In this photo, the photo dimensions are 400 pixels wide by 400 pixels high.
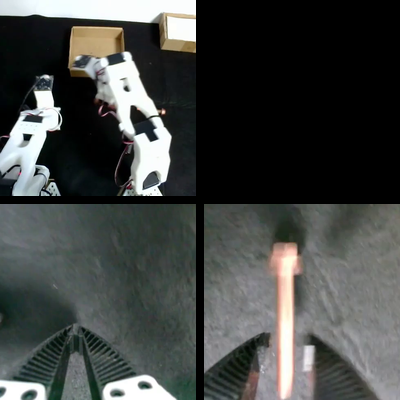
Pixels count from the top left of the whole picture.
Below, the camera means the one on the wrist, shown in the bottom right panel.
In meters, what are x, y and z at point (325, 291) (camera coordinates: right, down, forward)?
(0.016, -0.007, 0.172)

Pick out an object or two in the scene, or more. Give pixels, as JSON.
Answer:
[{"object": "copper-coloured bolt", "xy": [284, 309]}]

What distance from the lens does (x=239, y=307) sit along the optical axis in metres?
0.173

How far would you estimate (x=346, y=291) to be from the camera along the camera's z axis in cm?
17.3

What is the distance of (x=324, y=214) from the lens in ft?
0.486

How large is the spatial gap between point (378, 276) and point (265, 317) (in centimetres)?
8.3

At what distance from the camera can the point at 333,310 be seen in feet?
0.592

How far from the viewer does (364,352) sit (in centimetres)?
20.0

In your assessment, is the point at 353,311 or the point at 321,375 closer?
the point at 321,375

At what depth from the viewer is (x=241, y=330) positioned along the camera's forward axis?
0.598 feet

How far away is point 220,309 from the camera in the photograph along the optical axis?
173 millimetres

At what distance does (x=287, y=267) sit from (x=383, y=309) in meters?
0.079

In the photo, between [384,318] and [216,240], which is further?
[384,318]

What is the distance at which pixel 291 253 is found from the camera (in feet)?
0.484

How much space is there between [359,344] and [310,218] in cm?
10.2

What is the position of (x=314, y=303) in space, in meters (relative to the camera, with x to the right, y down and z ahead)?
(0.008, 0.001, 0.176)

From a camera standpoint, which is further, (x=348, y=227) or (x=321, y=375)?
(x=348, y=227)

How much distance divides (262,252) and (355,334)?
0.303ft
